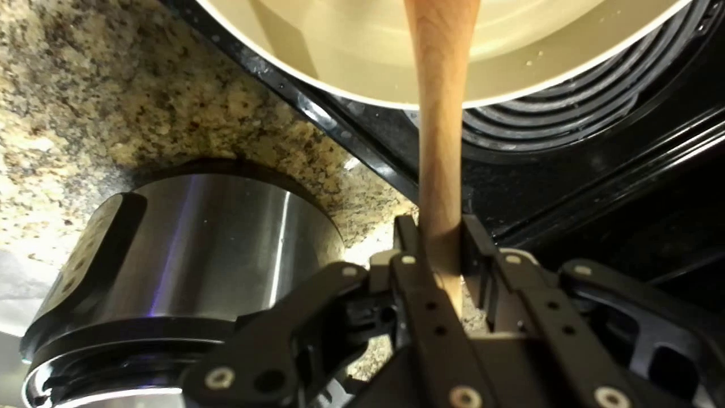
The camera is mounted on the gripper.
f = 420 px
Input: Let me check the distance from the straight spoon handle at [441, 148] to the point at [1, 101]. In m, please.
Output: 0.377 metres
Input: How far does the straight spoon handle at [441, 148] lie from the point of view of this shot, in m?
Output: 0.156 metres
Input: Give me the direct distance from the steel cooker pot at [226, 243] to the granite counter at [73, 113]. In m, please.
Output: 0.181 metres
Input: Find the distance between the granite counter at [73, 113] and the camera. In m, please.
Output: 0.350 metres
